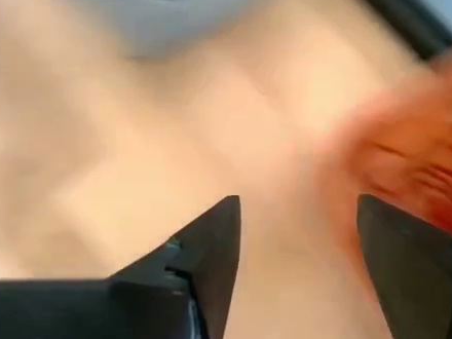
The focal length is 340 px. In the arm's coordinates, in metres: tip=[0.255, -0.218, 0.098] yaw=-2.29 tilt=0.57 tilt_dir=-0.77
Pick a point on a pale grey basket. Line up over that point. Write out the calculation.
Pale grey basket: at (159, 8)
Where the gripper would land: (275, 224)
Gap right in the picture ≈ -0.077 m
Gap up in the picture ≈ 0.136 m
Picture right, in the arm's axes = (cos(yaw), sin(yaw)) = (cos(-2.29), sin(-2.29)) = (-0.659, -0.752)
Picture up, in the arm's axes = (-sin(yaw), cos(yaw)) = (0.752, -0.659)
Move = gap right × picture right + gap up × picture up = -0.077 × (-0.659, -0.752) + 0.136 × (0.752, -0.659) = (0.153, -0.032) m
Goal = tip + move = (0.255, -0.218) + (0.153, -0.032) = (0.408, -0.250) m
Length of the move = √(0.153² + (-0.032)²) = 0.156 m
Lined up to begin with (within 0.02 m)? 0.156 ≥ 0.02, so no
